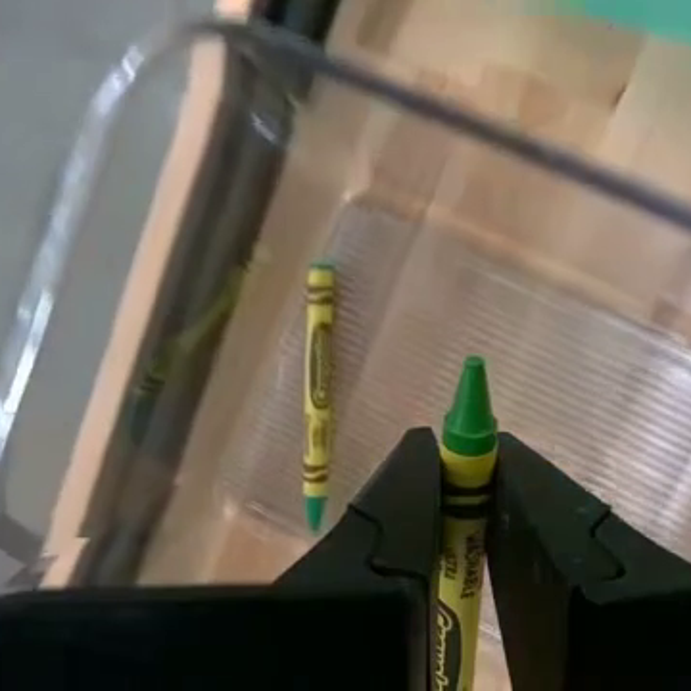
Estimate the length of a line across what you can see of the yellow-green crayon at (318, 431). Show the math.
True size ≈ 9.5 cm
Edges: (317, 530), (320, 262)
Apparent size = √((320 − 317)² + (530 − 262)²) = 268 px
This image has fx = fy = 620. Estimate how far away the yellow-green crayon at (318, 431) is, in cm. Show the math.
Distance from the camera = focal length × true size ÷ apparent size = 620 × 9.5 ÷ 268 = 22.0 cm
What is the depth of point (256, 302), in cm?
22.1
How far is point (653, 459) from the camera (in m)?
0.203
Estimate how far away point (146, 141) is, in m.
0.222
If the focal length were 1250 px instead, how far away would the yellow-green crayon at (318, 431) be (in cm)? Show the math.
Distance from the camera = focal length × true size ÷ apparent size = 1250 × 9.5 ÷ 268 = 44.3 cm
